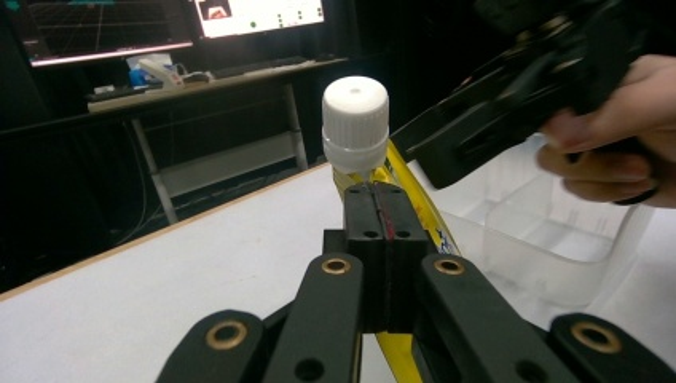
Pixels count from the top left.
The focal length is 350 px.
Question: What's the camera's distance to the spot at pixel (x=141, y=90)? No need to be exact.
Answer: about 127 cm

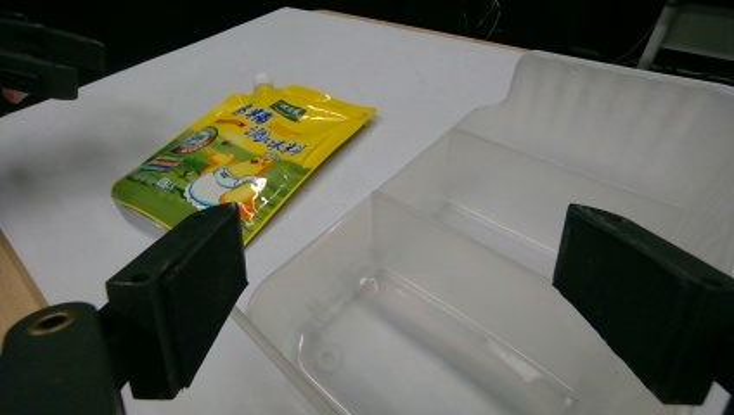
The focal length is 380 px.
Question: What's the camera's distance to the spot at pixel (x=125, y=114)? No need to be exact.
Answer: about 42 cm

